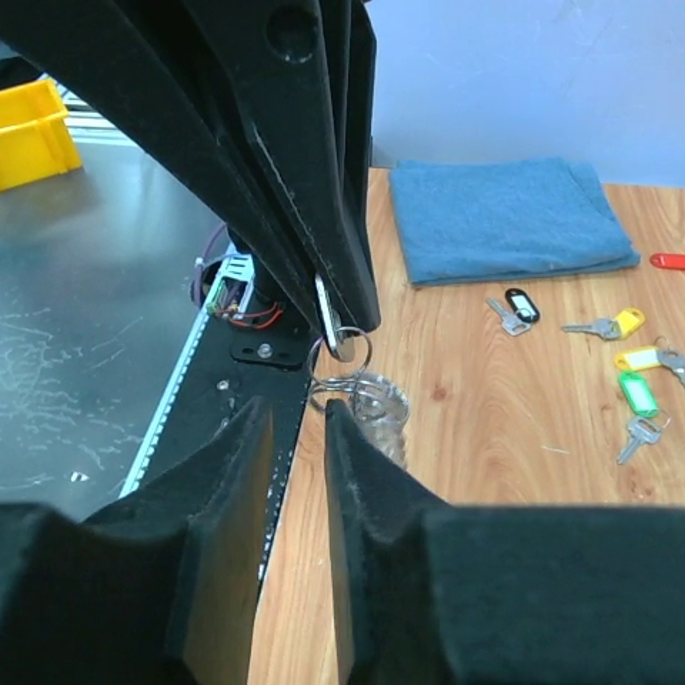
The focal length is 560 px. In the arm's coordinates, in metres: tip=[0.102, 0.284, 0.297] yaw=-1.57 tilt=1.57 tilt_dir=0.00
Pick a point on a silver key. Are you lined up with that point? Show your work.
Silver key: at (514, 324)
Going straight down, the gripper lands at: (317, 646)
Offset right in the image ≈ 0.191 m
Offset up in the image ≈ 0.280 m
Image right, in the arm's axes = (cos(yaw), sin(yaw)) = (cos(-1.57), sin(-1.57)) = (0.001, -1.000)
Image up, in the arm's axes = (-sin(yaw), cos(yaw)) = (1.000, 0.001)
Move = offset right · image right + offset up · image up = 0.191 · (0.001, -1.000) + 0.280 · (1.000, 0.001) = (0.280, -0.191) m
Target = tip + move = (0.102, 0.284) + (0.280, -0.191) = (0.382, 0.093) m
Length of the move = √(0.280² + (-0.191)²) = 0.339 m
Lined up (within 0.02 m)? 0.339 ≥ 0.02, so no
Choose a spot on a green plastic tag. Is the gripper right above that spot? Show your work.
Green plastic tag: at (634, 386)
Going straight down, the gripper lands at: (317, 646)
Offset right in the image ≈ 0.278 m
Offset up in the image ≈ 0.202 m
Image right, in the arm's axes = (cos(yaw), sin(yaw)) = (cos(-1.57), sin(-1.57)) = (0.001, -1.000)
Image up, in the arm's axes = (-sin(yaw), cos(yaw)) = (1.000, 0.001)
Move = offset right · image right + offset up · image up = 0.278 · (0.001, -1.000) + 0.202 · (1.000, 0.001) = (0.202, -0.278) m
Target = tip + move = (0.102, 0.284) + (0.202, -0.278) = (0.304, 0.006) m
Length of the move = √(0.202² + (-0.278)²) = 0.344 m
Lined up (within 0.02 m)? 0.344 ≥ 0.02, so no
